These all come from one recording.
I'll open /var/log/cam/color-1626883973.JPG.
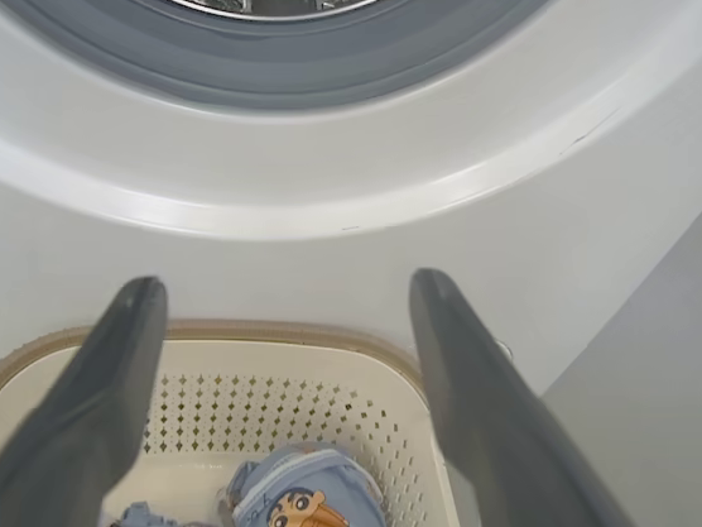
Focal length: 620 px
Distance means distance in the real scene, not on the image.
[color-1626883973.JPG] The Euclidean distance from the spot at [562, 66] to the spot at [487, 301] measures 0.174 meters.
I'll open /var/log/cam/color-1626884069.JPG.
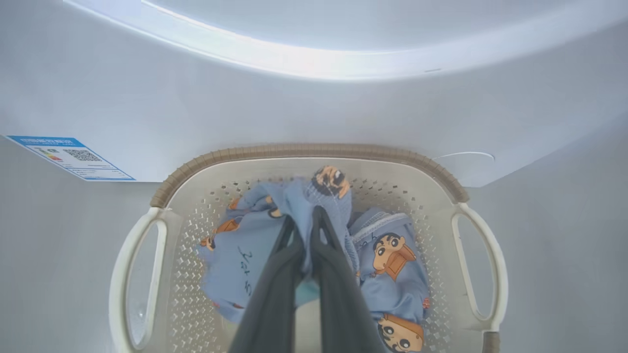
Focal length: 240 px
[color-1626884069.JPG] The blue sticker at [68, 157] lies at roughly 0.245 meters from the camera.
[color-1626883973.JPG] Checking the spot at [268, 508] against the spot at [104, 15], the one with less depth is the spot at [104, 15].
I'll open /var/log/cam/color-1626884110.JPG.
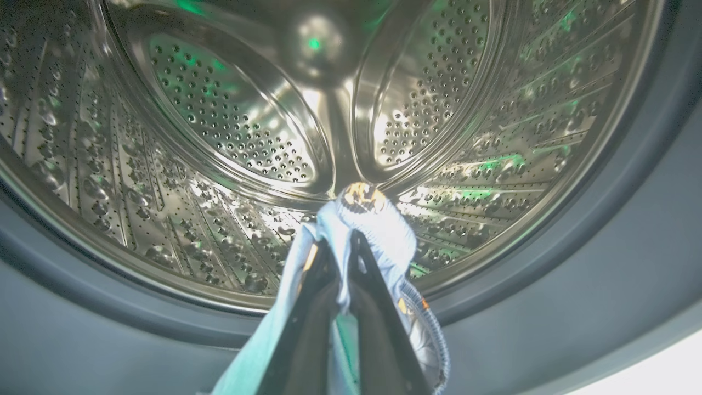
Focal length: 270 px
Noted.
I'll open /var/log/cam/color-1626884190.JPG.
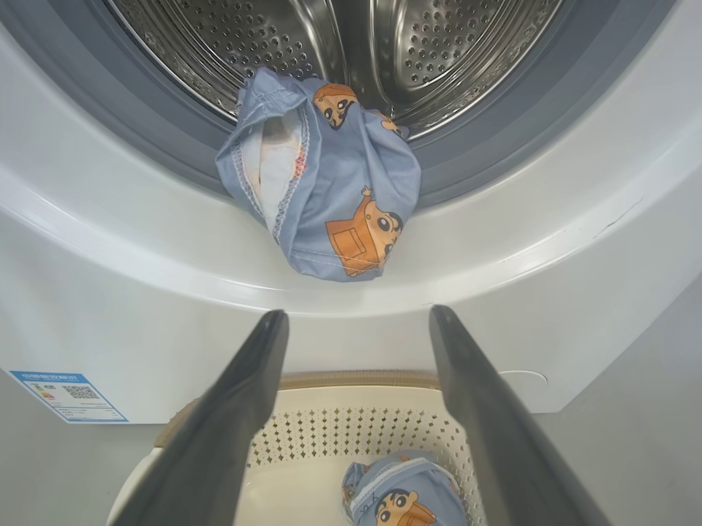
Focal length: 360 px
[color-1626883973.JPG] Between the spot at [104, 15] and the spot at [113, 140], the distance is 0.071 meters.
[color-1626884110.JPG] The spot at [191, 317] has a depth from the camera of 0.170 meters.
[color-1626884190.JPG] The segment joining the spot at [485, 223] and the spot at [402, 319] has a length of 0.098 meters.
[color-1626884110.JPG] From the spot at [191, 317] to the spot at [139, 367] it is 0.038 meters.
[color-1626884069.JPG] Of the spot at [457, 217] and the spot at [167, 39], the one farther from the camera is the spot at [457, 217].
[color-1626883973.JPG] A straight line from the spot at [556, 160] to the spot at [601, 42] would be 0.065 meters long.
